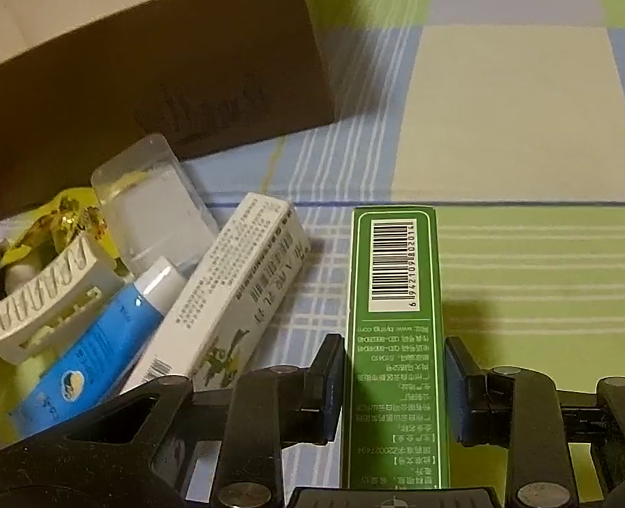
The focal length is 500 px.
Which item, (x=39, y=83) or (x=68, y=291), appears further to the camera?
(x=39, y=83)

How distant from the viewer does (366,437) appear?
12.1 cm

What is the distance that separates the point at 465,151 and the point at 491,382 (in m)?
0.210

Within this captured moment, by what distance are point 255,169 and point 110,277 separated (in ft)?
0.372

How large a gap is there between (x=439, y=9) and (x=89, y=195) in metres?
0.303

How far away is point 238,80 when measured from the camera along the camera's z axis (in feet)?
0.936

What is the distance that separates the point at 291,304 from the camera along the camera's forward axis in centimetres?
25.6

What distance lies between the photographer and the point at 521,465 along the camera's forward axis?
0.064 metres

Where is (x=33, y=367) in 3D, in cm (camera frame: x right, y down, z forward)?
(-17.3, 6.9, 27.4)

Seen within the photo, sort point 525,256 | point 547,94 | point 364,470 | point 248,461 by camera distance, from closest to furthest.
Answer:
point 248,461
point 364,470
point 525,256
point 547,94

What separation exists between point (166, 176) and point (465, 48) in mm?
225

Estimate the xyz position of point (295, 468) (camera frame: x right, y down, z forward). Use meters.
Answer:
(-0.010, 0.092, 0.208)

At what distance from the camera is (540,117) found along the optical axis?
0.282m

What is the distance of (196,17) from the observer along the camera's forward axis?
247 mm

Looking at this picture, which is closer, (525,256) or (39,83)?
(525,256)

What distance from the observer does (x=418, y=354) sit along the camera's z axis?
13.1cm

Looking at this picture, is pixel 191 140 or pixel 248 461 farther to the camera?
pixel 191 140

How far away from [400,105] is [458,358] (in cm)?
23.5

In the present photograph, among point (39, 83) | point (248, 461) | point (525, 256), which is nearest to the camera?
point (248, 461)

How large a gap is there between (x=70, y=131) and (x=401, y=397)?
27.7cm

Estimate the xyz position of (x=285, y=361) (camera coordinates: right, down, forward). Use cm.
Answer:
(-1.4, 5.1, 24.0)

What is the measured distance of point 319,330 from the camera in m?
0.244

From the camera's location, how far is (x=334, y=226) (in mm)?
276
